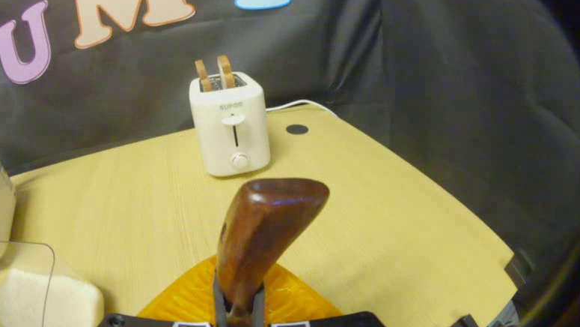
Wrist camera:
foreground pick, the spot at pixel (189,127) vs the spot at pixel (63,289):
the spot at pixel (63,289)
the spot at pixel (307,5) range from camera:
60.2 cm
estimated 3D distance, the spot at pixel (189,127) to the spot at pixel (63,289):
63.4 cm
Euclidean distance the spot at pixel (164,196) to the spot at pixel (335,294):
33.4 cm
